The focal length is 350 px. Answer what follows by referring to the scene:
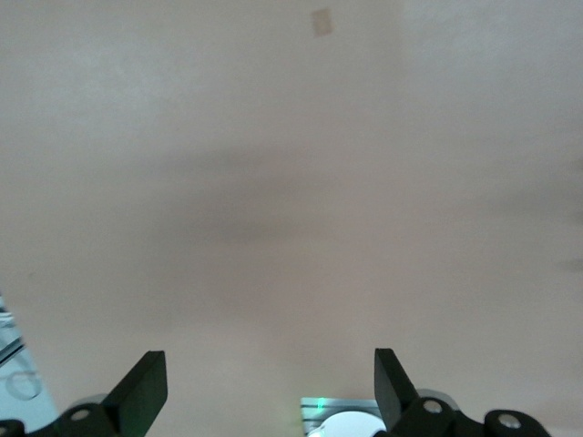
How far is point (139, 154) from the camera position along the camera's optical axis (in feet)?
1.80

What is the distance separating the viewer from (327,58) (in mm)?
463

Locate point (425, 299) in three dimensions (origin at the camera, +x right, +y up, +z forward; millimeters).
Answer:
(214, -126, 572)

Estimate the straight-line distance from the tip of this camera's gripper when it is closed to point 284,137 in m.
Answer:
0.39

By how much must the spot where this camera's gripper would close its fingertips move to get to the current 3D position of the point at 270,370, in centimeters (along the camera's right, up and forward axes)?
(-3.6, -22.2, 50.9)

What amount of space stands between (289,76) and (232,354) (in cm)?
50.4

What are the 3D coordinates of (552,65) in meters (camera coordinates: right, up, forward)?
(0.318, 0.194, 0.431)

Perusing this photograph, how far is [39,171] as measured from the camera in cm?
58.4

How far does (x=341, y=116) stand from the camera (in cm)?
48.8

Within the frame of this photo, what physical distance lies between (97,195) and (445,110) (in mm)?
552

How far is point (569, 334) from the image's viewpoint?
559 millimetres

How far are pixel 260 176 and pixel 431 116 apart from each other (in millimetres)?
255

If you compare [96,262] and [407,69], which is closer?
[407,69]

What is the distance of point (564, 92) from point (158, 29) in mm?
536

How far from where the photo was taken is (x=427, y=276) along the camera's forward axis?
557 millimetres

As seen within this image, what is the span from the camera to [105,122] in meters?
0.54

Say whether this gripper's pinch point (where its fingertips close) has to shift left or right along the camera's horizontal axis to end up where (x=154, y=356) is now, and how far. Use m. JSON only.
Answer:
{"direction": "left", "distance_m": 0.046}

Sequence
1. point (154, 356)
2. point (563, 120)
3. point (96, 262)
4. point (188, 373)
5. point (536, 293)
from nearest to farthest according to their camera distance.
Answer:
point (154, 356) → point (563, 120) → point (536, 293) → point (96, 262) → point (188, 373)

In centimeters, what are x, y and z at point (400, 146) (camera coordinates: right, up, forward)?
(14.8, 10.6, 49.1)

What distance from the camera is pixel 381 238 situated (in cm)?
54.4

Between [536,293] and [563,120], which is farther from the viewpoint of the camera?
[536,293]

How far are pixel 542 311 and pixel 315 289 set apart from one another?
35.9cm

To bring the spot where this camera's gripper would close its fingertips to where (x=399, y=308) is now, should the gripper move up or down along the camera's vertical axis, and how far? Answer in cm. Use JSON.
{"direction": "down", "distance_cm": 8.0}

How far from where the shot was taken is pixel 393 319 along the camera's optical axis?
1.948 feet

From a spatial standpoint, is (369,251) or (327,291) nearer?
(369,251)

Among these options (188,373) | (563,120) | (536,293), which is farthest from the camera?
(188,373)

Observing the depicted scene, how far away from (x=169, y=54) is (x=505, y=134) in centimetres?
46.9
